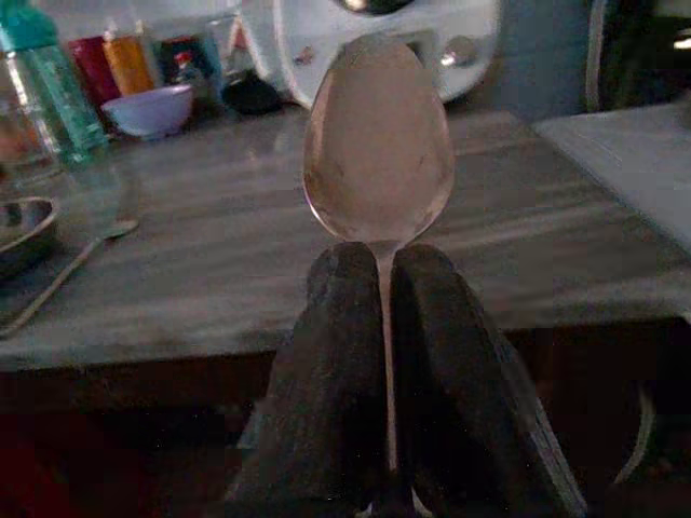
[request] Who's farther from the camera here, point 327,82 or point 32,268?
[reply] Point 32,268
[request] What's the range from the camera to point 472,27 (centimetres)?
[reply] Roughly 52.3 centimeters
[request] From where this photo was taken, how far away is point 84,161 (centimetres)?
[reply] Roughly 62.0 centimeters
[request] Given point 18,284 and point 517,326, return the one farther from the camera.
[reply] Point 18,284
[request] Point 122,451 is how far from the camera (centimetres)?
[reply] Roughly 83.1 centimeters
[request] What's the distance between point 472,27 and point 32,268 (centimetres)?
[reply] Roughly 52.1 centimeters
